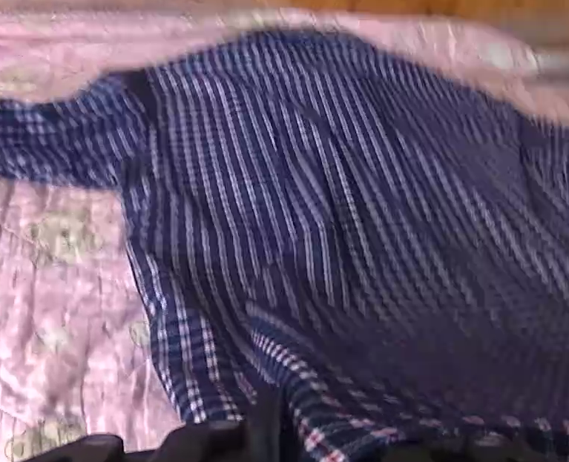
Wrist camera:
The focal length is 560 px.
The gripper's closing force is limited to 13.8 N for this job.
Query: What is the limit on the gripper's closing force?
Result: 13.8 N
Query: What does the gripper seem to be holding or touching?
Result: The edge of the garment, it seems
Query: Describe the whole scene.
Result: A dark blue shirt with a pale checked pattern is spread out on a pink patterned cloth, with a sleeve stretching to the left. Its lower edge is folded up near dark gripper parts at the bottom of the view. The picture is somewhat blurry, and a strip of brown shows at the top.
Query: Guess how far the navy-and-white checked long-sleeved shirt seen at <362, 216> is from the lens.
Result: Somewhere near 43.4 cm.
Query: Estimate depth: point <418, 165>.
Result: Roughly 50.5 cm from the viewpoint.
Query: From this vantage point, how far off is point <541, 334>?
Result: About 36.9 cm from the camera.
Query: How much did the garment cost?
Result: Can't tell from the photo
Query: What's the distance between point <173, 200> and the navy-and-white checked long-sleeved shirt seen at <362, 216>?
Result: About 14.8 cm, straight-line.
